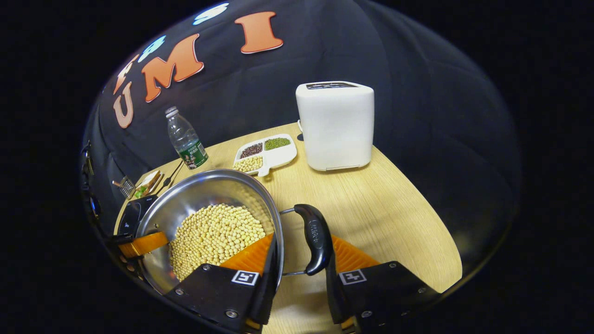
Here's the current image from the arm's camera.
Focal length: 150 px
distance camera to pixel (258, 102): 517 mm
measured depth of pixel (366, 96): 166 mm
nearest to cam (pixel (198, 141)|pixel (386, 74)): pixel (198, 141)
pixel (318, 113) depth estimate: 191 mm
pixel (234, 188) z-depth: 203 mm
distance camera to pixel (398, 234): 140 mm
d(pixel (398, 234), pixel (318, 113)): 212 mm
